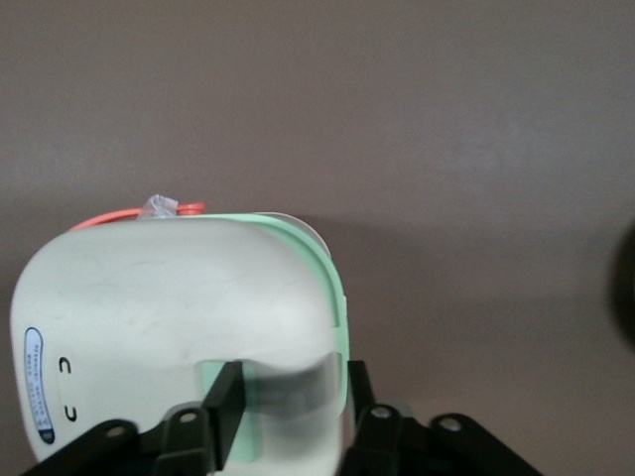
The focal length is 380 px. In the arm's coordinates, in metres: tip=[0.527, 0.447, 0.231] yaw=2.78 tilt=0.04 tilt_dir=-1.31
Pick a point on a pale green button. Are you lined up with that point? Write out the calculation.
Pale green button: pixel (249, 428)
Going straight down, the gripper lands at: (297, 369)
Error right in the image ≈ -0.019 m
Error up in the image ≈ -0.021 m
Image right, in the arm's axes = (cos(yaw), sin(yaw)) = (cos(2.78), sin(2.78)) = (-0.935, 0.354)
Image up, in the arm's axes = (-sin(yaw), cos(yaw)) = (-0.354, -0.935)
Move = error right × image right + error up × image up = -0.019 × (-0.935, 0.354) + (-0.021) × (-0.354, -0.935) = (0.025, 0.013) m
Goal = tip + move = (0.527, 0.447) + (0.025, 0.013) = (0.552, 0.460) m
Distance to move = √(0.025² + 0.013²) = 0.028 m
Lined up (within 0.02 m)? 0.028 ≥ 0.02, so no
